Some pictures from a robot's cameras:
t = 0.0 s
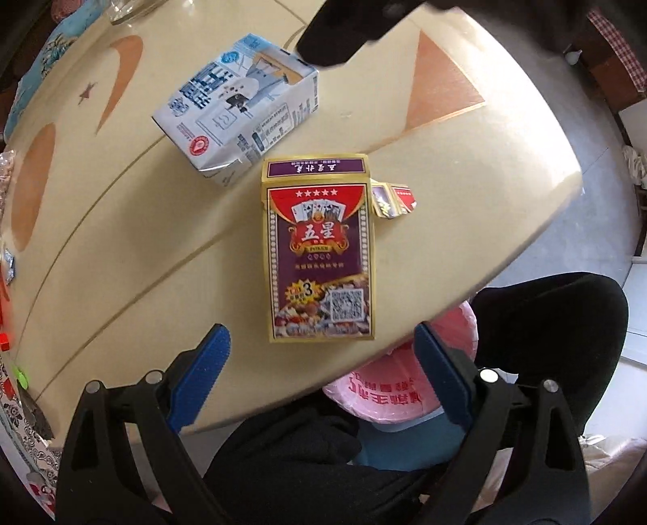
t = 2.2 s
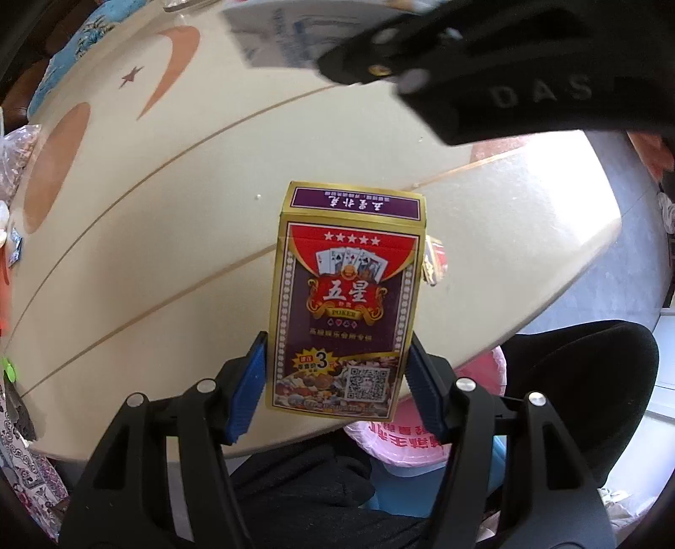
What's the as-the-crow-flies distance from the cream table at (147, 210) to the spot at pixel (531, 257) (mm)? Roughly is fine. 312
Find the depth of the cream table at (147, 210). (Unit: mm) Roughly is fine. 162
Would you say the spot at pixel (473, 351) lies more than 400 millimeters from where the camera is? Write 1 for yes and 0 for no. 0
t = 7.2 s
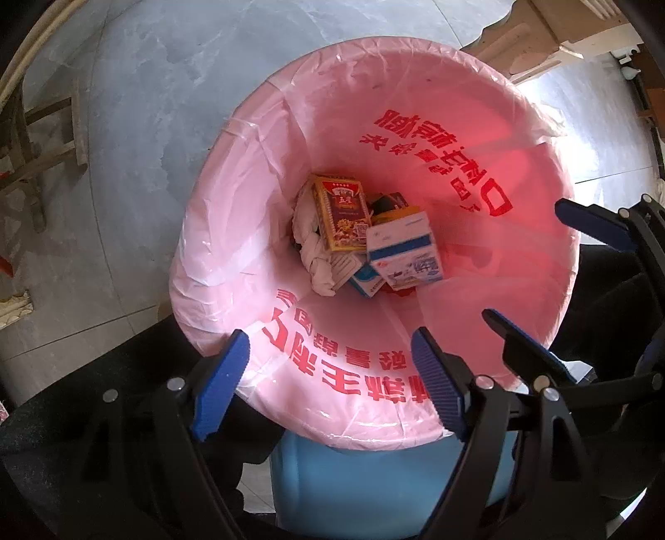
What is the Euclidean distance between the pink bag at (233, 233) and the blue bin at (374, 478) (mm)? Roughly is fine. 260
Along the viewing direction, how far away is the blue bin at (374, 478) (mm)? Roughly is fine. 192
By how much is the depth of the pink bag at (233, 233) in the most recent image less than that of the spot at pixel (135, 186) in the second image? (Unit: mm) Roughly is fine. 34
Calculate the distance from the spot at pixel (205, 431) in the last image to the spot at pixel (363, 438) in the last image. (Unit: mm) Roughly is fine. 114
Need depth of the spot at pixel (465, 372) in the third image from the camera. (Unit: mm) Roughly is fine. 78
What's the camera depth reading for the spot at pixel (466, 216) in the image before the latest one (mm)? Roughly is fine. 169
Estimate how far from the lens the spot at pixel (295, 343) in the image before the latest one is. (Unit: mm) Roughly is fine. 102
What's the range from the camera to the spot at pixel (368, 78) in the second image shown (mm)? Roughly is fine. 77
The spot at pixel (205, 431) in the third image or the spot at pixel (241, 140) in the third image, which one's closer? spot at pixel (205, 431) in the third image
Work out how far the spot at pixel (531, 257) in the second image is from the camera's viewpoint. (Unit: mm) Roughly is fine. 170
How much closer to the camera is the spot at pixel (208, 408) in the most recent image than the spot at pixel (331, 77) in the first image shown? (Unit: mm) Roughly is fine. 71
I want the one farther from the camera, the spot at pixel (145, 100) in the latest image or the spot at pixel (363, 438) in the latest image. spot at pixel (145, 100) in the latest image
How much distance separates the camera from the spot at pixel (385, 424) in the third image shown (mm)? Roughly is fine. 153
